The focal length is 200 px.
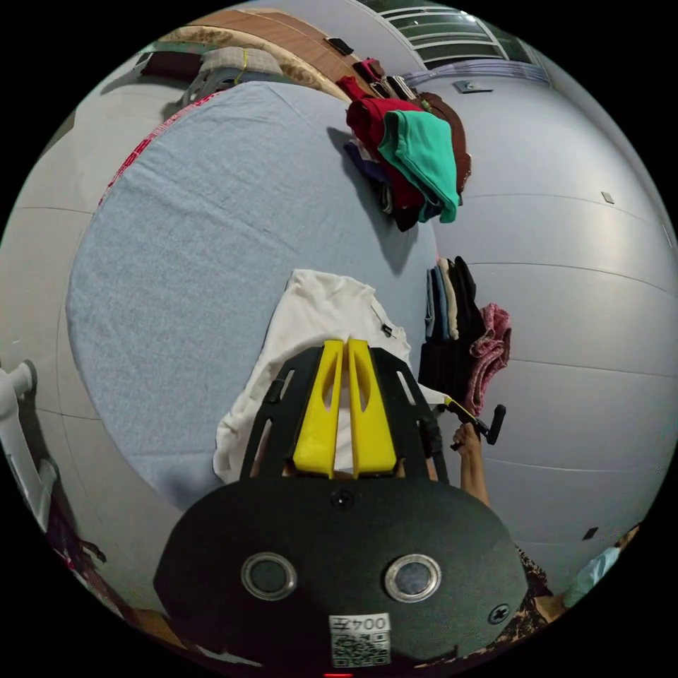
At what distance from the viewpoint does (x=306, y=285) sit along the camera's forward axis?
10.82 inches

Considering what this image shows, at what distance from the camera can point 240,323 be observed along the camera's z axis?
0.21m

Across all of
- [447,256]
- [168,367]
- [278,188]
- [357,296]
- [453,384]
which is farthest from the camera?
[447,256]

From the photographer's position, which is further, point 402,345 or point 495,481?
point 495,481

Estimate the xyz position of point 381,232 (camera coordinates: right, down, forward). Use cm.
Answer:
(9.9, -28.3, 44.4)

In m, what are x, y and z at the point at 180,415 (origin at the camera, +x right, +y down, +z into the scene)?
(-0.169, 0.073, 0.162)

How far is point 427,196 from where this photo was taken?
1.110ft

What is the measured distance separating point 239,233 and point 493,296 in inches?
46.73

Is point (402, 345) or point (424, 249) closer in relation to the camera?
point (402, 345)

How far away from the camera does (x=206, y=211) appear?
16.0cm

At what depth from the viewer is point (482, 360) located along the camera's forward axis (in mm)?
646

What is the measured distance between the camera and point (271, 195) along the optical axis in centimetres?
21.7

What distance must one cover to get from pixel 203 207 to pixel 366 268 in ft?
1.06

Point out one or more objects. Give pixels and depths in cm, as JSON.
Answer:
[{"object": "shirt", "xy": [311, 332], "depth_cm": 28.3}, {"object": "blue cloth", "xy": [198, 247], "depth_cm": 16.3}]

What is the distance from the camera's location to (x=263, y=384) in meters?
0.23

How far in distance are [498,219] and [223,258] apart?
1.43 metres

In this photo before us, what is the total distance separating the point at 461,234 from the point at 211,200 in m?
1.35

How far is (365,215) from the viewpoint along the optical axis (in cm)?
38.8
